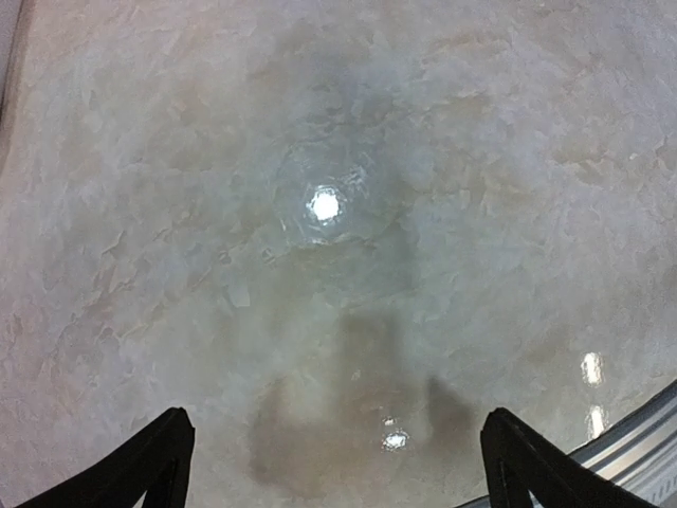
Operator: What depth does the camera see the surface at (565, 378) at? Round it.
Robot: about 21 cm
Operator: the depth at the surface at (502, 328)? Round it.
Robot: about 21 cm
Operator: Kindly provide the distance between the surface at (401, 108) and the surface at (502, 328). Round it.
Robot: about 16 cm
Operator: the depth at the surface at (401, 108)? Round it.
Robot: about 22 cm
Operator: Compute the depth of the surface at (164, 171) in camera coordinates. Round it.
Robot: about 23 cm
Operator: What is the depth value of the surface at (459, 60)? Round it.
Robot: about 22 cm
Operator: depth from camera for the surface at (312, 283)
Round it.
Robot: about 22 cm
